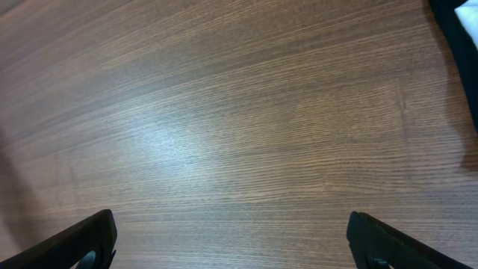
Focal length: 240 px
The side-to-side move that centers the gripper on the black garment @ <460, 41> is 18.6 centimeters right.
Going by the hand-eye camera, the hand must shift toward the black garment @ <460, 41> up.
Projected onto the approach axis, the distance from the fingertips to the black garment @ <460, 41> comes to 14.4 centimeters.
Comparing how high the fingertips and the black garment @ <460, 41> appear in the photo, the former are lower.
